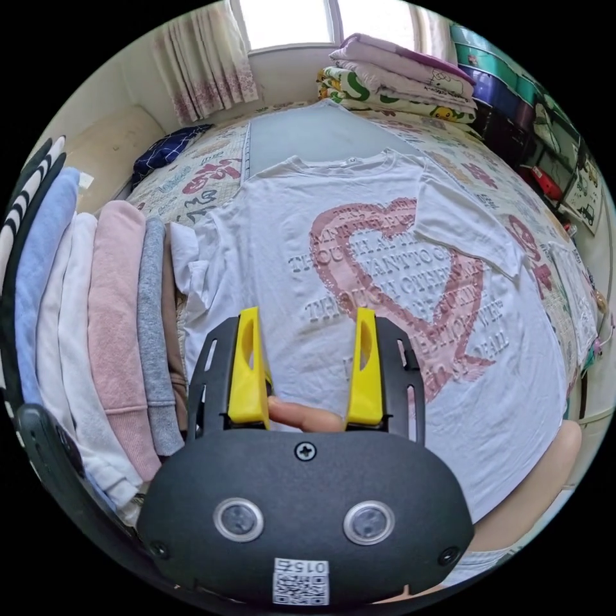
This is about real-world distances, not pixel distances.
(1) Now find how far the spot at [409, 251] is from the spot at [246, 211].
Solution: That's roughly 55.4 centimetres.
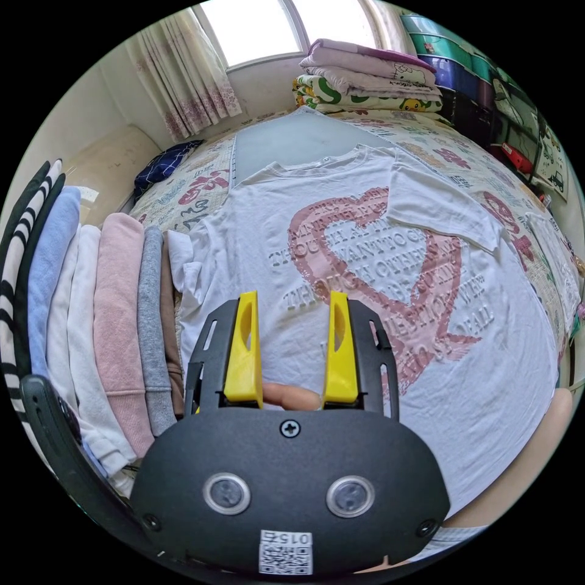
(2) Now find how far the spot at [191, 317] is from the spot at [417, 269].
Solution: That's roughly 66.1 centimetres.
